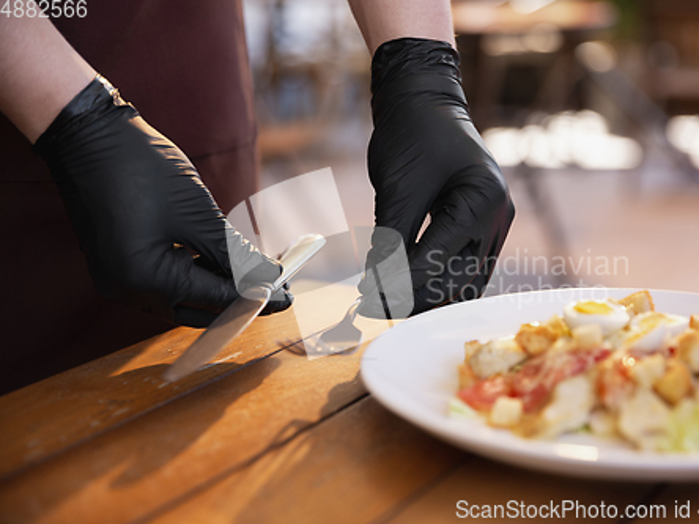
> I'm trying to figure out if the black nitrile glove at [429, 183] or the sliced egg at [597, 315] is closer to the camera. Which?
That would be the sliced egg.
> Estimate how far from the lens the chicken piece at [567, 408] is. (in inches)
Maybe 17.8 in.
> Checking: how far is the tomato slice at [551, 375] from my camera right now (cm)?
About 47.6 cm from the camera.
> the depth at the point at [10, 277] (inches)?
29.3 in from the camera.
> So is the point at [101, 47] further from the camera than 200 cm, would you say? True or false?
false
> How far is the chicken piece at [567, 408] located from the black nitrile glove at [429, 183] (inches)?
It comes to 11.3 in.
